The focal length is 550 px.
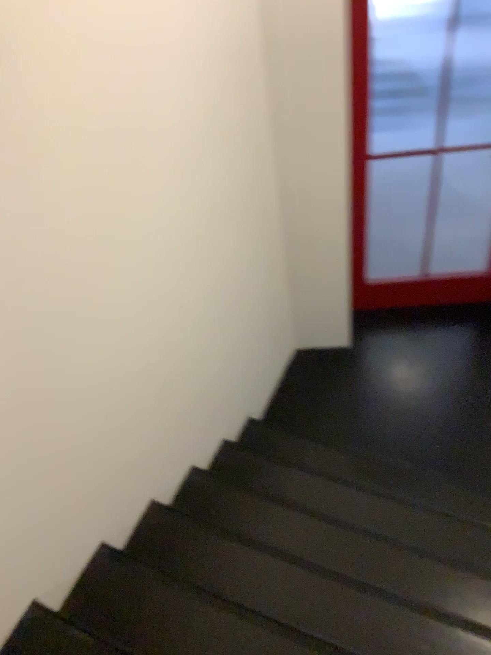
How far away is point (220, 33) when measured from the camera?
6.65 feet

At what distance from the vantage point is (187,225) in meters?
2.09

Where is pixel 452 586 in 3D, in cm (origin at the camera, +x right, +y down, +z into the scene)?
(76, 95, 203)

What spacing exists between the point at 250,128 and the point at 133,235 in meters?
0.95

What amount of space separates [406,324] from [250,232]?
1509 millimetres

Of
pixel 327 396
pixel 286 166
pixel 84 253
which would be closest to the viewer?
pixel 84 253

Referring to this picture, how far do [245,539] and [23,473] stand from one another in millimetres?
953

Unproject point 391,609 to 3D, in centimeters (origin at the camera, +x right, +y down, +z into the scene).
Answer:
(48, 94, 184)

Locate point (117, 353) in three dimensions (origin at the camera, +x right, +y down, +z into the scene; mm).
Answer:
(-429, 91, 1841)

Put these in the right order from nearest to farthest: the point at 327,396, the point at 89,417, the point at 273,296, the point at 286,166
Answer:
the point at 89,417, the point at 286,166, the point at 273,296, the point at 327,396

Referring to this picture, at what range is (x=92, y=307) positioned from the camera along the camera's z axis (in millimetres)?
1666

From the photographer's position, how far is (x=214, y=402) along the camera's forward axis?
267cm

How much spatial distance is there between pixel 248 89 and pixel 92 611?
2.05 metres

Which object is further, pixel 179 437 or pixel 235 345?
pixel 235 345

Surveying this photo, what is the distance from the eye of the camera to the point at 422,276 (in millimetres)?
3965

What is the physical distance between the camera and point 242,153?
2418mm

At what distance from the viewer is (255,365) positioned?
308 centimetres

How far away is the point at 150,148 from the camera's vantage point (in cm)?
178

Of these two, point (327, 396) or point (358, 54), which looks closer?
point (358, 54)

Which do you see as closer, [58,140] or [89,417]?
[58,140]

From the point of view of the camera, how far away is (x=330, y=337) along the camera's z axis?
11.5 feet

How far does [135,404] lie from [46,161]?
939 mm

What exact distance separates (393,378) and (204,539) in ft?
5.68
